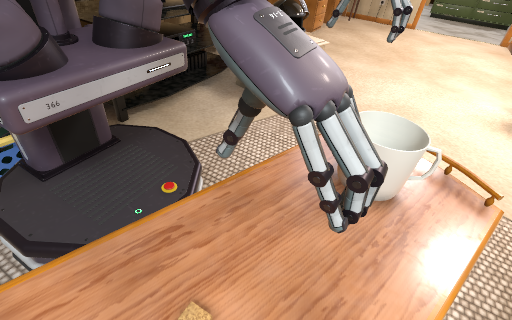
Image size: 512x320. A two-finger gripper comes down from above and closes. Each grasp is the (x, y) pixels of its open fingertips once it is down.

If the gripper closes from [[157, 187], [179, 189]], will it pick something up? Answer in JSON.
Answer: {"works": true}

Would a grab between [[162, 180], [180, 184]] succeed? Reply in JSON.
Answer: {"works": false, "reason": "slips"}

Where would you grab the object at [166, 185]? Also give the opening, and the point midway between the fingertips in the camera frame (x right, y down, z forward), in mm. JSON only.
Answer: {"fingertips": [[157, 186], [180, 188]], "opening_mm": 71, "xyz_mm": [-272, 86, 865]}

